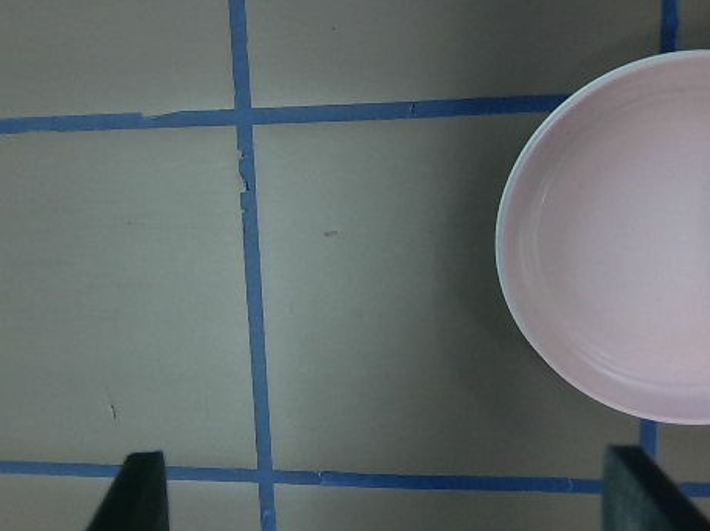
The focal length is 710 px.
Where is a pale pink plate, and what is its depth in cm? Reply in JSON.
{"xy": [653, 237], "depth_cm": 41.0}
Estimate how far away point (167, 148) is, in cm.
44.5
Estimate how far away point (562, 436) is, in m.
0.447
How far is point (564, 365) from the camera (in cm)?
41.1
